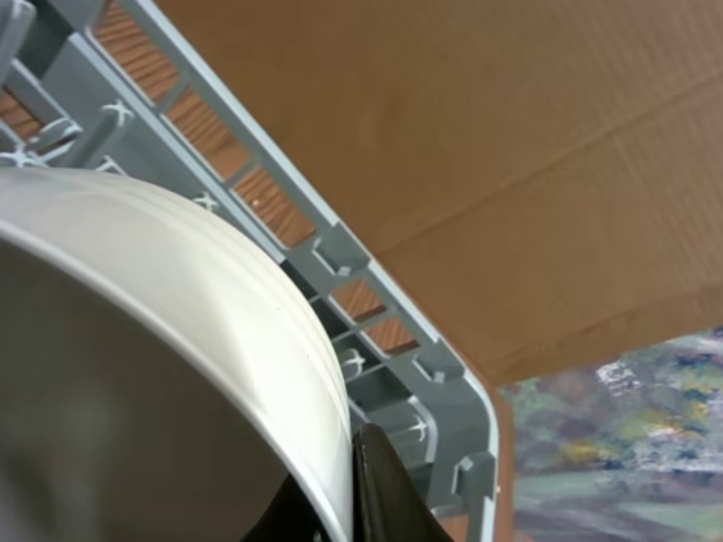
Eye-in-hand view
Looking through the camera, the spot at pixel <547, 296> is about 454 millimetres away.
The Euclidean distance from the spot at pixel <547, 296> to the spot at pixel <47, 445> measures 417 millimetres.
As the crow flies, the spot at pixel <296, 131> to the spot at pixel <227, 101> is 183 millimetres.
